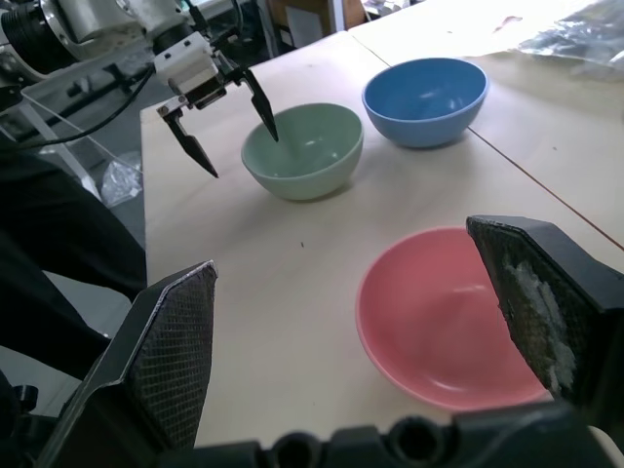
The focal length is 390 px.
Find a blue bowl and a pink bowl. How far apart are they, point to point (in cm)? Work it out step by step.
Blue bowl: pixel (421, 102), depth ≈ 47.2 cm
Pink bowl: pixel (432, 329), depth ≈ 27.6 cm
Offset in the image plane ≈ 23.7 cm
Depth offset = 47.2 - 27.6 = 19.6 cm
Total distance = √(offset in the image plane² + depth offset²) = √(23.7² + 19.6²) = 30.8 cm
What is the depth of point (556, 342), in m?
0.068
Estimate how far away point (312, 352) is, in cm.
28.3
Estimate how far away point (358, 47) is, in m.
0.643
